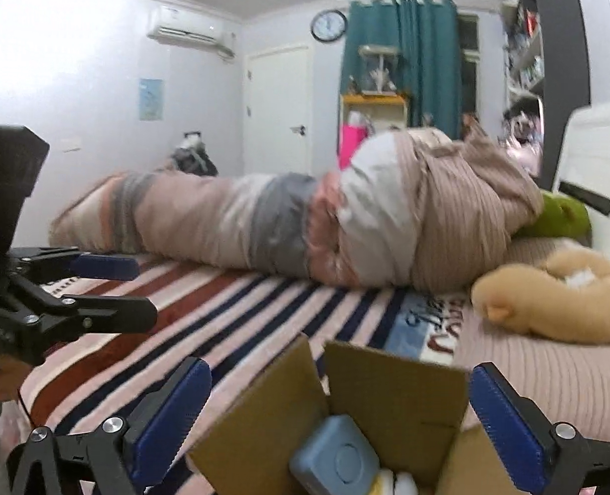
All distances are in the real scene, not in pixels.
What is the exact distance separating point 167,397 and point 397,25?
330.4cm

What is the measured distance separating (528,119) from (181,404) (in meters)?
2.306

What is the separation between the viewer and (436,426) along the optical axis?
8.45 inches

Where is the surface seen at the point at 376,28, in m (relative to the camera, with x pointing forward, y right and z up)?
(2.436, 0.631, 2.221)

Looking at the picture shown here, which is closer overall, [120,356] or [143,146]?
[120,356]

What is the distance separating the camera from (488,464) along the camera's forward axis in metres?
0.140

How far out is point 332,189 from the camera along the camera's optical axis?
2.318 ft

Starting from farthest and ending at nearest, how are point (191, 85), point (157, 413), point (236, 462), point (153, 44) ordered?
point (191, 85)
point (153, 44)
point (236, 462)
point (157, 413)

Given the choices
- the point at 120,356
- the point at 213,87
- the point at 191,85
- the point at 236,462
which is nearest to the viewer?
the point at 236,462

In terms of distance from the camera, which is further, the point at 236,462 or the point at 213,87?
the point at 213,87

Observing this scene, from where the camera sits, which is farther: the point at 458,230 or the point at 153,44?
the point at 153,44

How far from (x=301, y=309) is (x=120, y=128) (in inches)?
100.63

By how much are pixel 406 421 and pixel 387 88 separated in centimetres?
289.5

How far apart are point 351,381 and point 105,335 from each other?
1.773ft

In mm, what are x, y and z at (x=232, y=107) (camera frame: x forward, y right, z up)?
(3361, -895, 1685)

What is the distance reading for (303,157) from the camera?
3365 millimetres

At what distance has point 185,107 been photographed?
109.23 inches

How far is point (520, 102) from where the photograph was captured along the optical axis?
1.546m

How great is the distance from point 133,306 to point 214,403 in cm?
31.5

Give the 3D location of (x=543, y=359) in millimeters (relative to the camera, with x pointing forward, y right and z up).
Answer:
(283, 301, -137)

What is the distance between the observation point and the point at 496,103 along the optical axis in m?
2.246

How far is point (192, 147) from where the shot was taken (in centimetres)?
255.7

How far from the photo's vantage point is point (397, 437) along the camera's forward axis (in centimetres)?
24.2
